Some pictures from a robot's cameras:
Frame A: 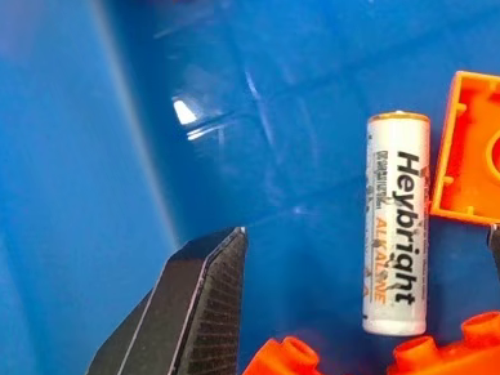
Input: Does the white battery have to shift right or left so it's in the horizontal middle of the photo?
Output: left
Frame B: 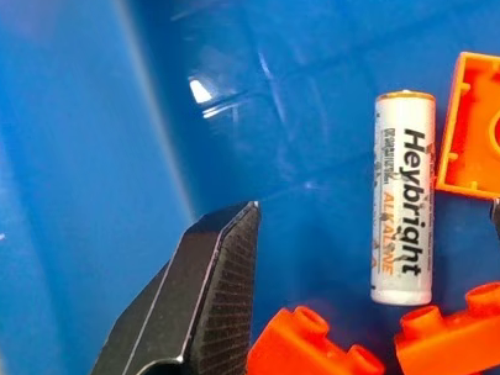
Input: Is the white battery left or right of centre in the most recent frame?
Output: right
